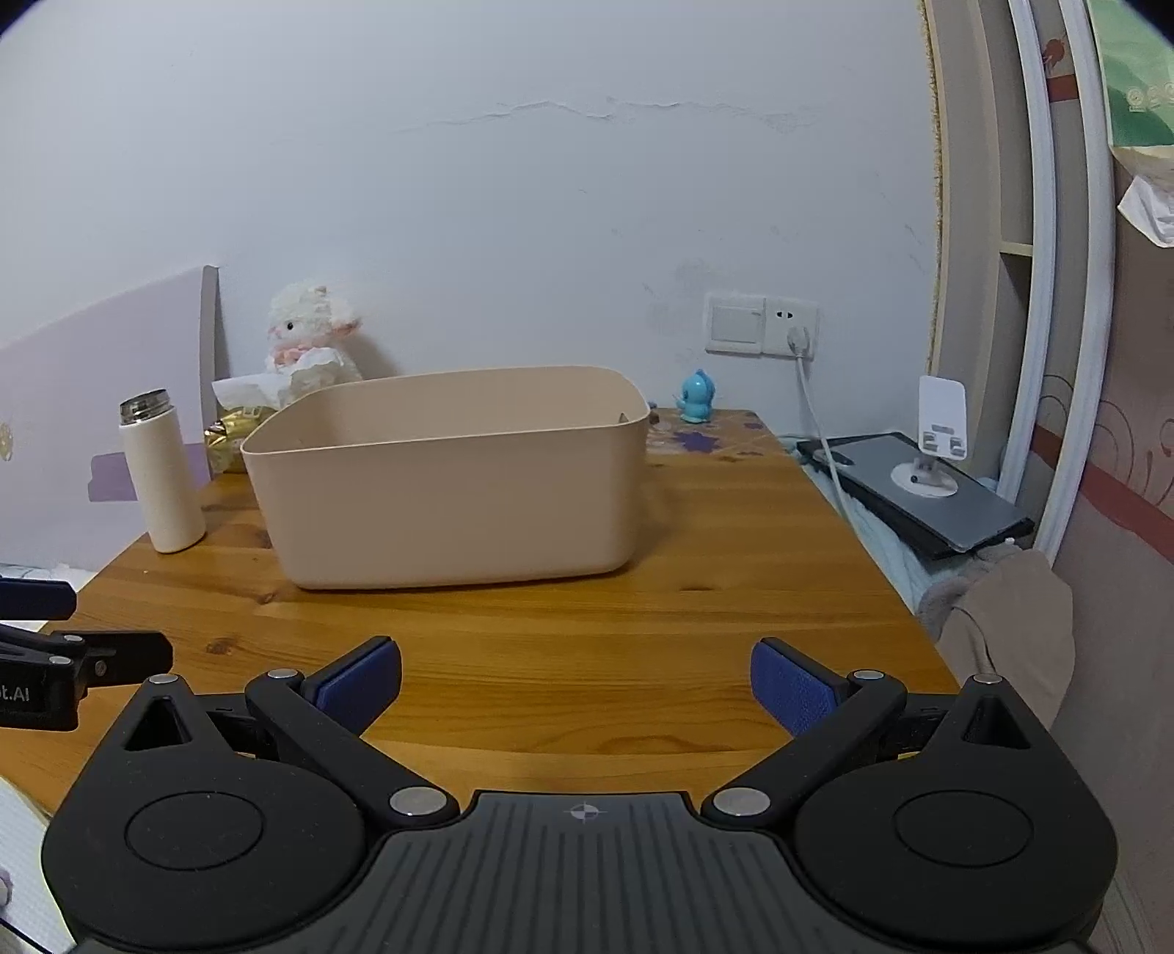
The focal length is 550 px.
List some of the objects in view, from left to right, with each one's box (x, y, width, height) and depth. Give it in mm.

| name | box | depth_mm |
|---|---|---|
| white thermos bottle | [120, 390, 86, 163] | 405 |
| gold foil bag | [204, 407, 72, 69] | 605 |
| beige plastic bin | [242, 366, 406, 223] | 339 |
| white plush toy | [267, 283, 93, 96] | 650 |
| blue figurine | [676, 368, 39, 56] | 712 |
| white wall socket | [762, 296, 58, 64] | 734 |
| white power plug | [786, 325, 26, 35] | 735 |
| white phone stand | [892, 376, 76, 122] | 563 |
| beige cloth | [937, 550, 138, 177] | 434 |

